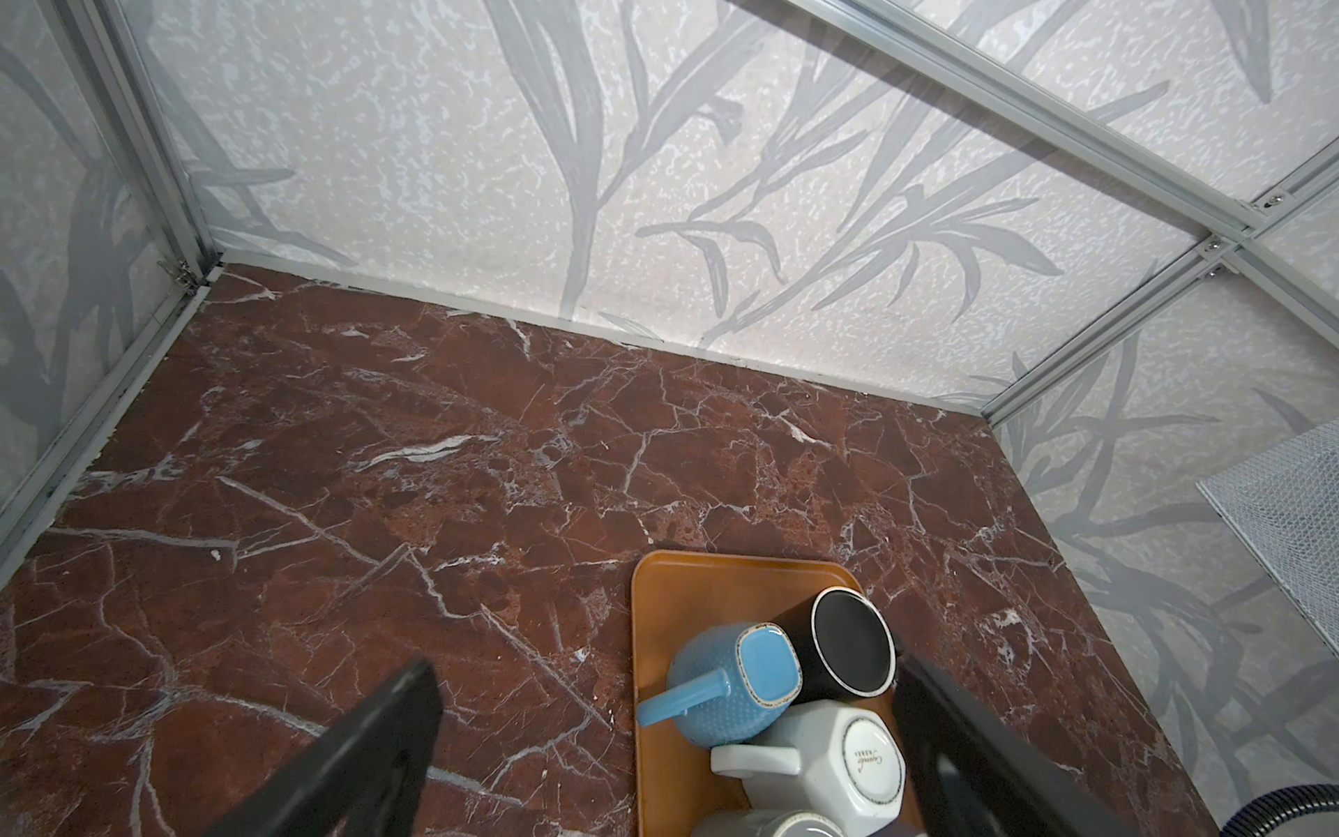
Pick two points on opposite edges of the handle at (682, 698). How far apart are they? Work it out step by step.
Actual size: about 7.6 cm
Edges: (636, 718), (728, 679)
Apparent size = sqrt((728 - 636)^2 + (718 - 679)^2) = 100 px
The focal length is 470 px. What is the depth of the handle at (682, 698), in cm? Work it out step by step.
Distance from the camera = focal length * actual size / apparent size = 470 * 7.6 / 100 = 35.7 cm
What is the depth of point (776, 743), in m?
0.35
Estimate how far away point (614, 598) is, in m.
0.43
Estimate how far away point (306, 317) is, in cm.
48.1
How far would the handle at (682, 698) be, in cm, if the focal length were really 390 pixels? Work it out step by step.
Distance from the camera = focal length * actual size / apparent size = 390 * 7.6 / 100 = 29.6 cm
